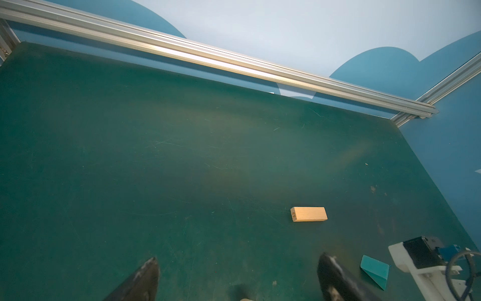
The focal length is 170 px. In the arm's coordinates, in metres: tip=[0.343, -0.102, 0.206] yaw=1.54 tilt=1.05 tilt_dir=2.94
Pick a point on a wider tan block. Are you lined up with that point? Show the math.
Wider tan block: pixel (303, 213)
Spot straight below the gripper: (197, 271)
Offset right in the picture ≈ 0.194 m
Offset up in the picture ≈ 0.091 m
Picture right, in the arm's axes = (cos(yaw), sin(yaw)) = (cos(1.54), sin(1.54)) = (0.031, 1.000)
Picture up, in the arm's axes = (-sin(yaw), cos(yaw)) = (-1.000, 0.031)
Move = offset right × picture right + offset up × picture up = 0.194 × (0.031, 1.000) + 0.091 × (-1.000, 0.031) = (-0.085, 0.197) m
Target = tip + move = (0.343, -0.102) + (-0.085, 0.197) = (0.258, 0.095) m
Length of the move = √((-0.085)² + 0.197²) = 0.215 m
Lined up (within 0.02 m)? 0.215 ≥ 0.02, so no
